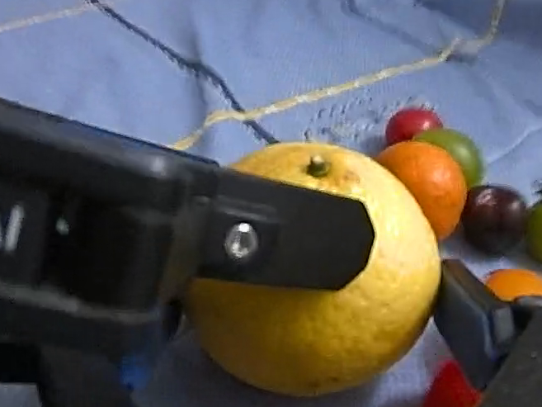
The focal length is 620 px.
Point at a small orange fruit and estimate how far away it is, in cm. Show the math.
Pixel: (431, 174)
Opposite edges: (401, 142), (461, 217)
Apparent size = sqrt((461 - 401)^2 + (217 - 142)^2) = 96 px
Physical size ≈ 3.3 cm
Distance = focal length * physical size / apparent size = 620 * 3.3 / 96 = 21.3 cm
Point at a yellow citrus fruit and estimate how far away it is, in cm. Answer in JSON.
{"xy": [299, 343], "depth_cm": 11.6}
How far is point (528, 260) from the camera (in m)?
0.22
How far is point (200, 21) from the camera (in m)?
0.36
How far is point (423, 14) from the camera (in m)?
0.44
